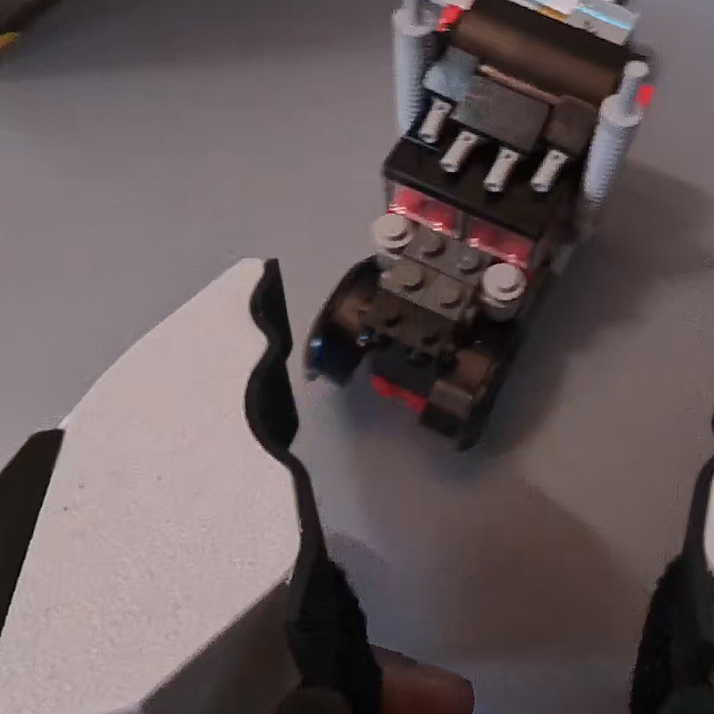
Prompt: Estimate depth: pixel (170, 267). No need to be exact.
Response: About 7 in

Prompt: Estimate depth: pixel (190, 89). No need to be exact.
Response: About 8 in

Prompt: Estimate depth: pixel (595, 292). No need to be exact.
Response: About 7 in

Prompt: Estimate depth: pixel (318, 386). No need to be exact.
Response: About 7 in

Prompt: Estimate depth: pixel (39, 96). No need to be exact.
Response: About 8 in

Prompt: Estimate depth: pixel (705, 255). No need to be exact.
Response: About 7 in

